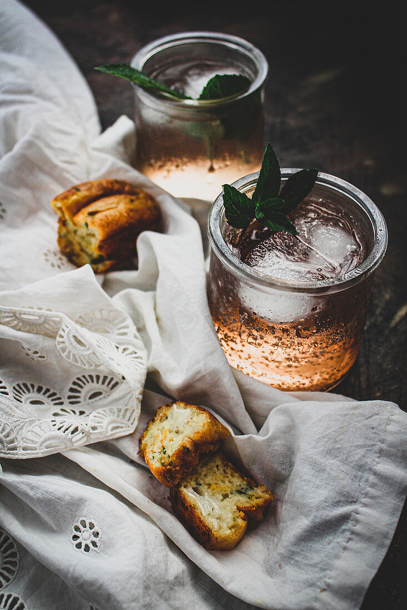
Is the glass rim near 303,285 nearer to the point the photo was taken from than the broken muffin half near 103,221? yes
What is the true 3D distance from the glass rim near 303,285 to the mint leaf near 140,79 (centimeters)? Around 13.8 cm.
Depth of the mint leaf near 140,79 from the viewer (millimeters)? Its depth is about 334 mm.
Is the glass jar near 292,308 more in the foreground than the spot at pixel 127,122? yes
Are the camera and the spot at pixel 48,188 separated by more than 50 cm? no
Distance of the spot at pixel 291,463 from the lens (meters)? Around 0.291 m.
